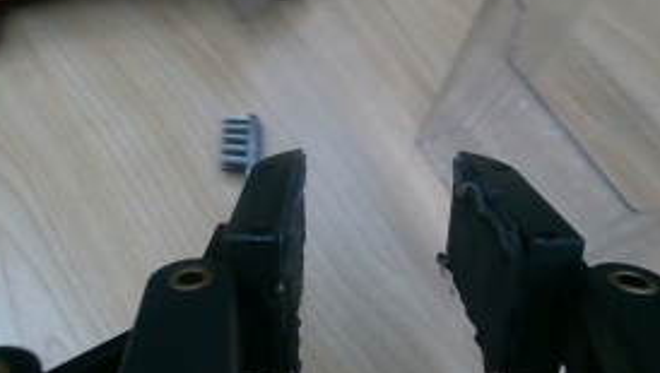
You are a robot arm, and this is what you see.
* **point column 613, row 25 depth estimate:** 31.6 centimetres
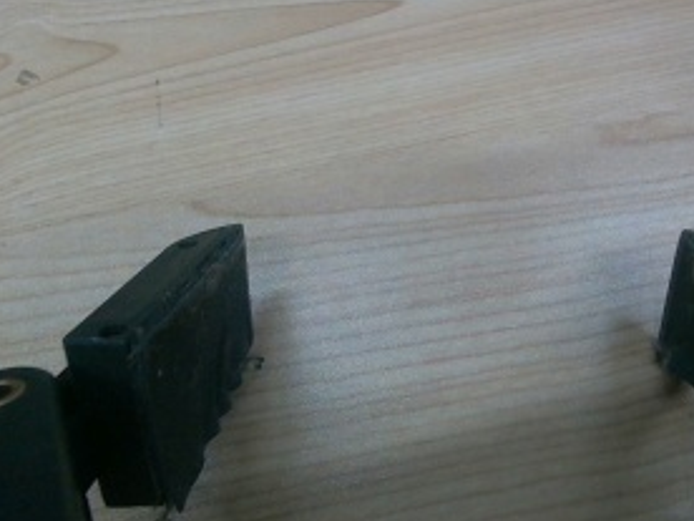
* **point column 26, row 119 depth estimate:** 13.7 centimetres
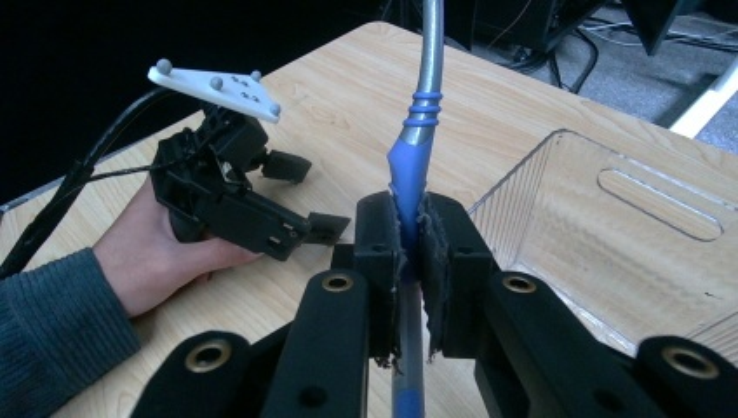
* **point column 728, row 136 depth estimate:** 117.3 centimetres
